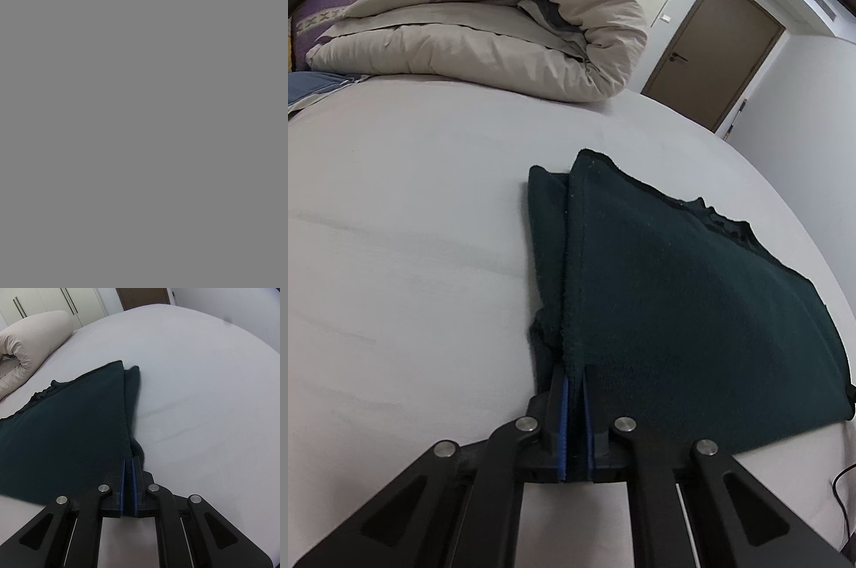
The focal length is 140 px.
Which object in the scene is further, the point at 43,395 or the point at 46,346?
the point at 46,346

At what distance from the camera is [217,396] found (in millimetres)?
171

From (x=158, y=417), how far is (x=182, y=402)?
42 millimetres

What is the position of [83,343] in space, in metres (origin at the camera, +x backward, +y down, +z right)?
(-0.500, -0.392, -0.255)

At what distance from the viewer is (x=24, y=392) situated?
414 mm

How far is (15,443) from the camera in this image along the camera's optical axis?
21.0 cm

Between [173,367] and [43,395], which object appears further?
[43,395]

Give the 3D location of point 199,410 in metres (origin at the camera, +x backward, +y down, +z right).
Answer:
(-0.170, -0.023, 0.081)

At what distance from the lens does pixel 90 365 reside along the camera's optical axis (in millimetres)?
326

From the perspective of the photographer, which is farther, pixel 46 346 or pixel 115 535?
pixel 46 346

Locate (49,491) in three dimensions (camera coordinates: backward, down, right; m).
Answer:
(-0.140, 0.087, -0.121)

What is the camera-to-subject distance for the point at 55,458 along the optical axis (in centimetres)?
16.3

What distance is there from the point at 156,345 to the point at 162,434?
24.9 cm

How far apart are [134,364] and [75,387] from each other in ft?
0.440

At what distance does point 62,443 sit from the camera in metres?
0.173

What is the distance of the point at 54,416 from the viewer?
21.1 cm

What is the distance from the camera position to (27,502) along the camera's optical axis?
14.6 centimetres

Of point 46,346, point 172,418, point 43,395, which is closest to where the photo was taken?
point 172,418

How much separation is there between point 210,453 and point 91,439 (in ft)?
0.477

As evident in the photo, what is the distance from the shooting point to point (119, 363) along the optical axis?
0.850ft

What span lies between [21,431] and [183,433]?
1.093ft

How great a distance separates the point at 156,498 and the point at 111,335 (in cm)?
57.0

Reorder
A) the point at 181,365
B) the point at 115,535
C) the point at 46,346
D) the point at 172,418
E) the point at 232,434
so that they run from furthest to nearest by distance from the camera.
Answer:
the point at 46,346 → the point at 181,365 → the point at 172,418 → the point at 232,434 → the point at 115,535
